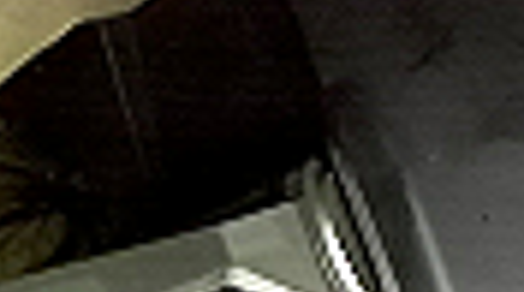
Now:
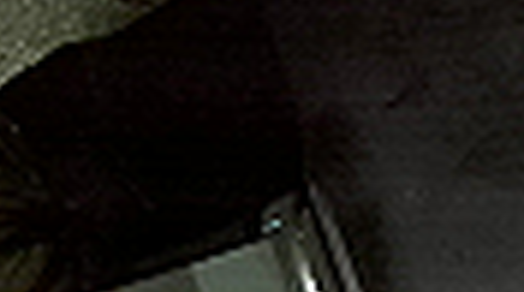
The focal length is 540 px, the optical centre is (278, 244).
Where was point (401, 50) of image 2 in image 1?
[422, 11]
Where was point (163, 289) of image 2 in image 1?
[192, 244]
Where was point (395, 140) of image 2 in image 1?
[418, 102]
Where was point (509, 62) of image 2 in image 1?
out of view
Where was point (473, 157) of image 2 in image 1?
[498, 117]
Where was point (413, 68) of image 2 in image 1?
[435, 28]
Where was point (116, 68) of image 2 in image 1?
[132, 43]
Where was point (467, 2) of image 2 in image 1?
out of view
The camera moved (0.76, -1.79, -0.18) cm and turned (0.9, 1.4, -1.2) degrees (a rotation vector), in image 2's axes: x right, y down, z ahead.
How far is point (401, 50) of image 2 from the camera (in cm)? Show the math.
Same point in image 1: (422, 11)
Lens distortion: small
With the camera's turn undone = (422, 11) rotated by (-0.9, -1.4, 1.2) degrees = (412, 25)
Disparity in y = 25 - 50 = -25 px
Pixels from centre = 25 - 244 = -219 px
Depth = (focal length × move down - pixels from centre × move ahead) / disparity = (540 × (-1.79) - (-219) × (-0.18)) / (-25) = (-966.6 - 39.42) / (-25) = -1006.02 / (-25) = 40.2 cm
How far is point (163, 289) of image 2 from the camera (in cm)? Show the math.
Same point in image 1: (192, 244)
Lens distortion: small
With the camera's turn undone = (192, 244) rotated by (-0.9, -1.4, 1.2) degrees = (178, 251)
Disparity in y = 251 - 289 = -38 px
Pixels from centre = 251 - 244 = 7 px
Depth = (focal length × move down - pixels from centre × move ahead) / disparity = (540 × (-1.79) - 7 × (-0.18)) / (-38) = (-966.6 - (-1.26)) / (-38) = -965.34 / (-38) = 25.4 cm
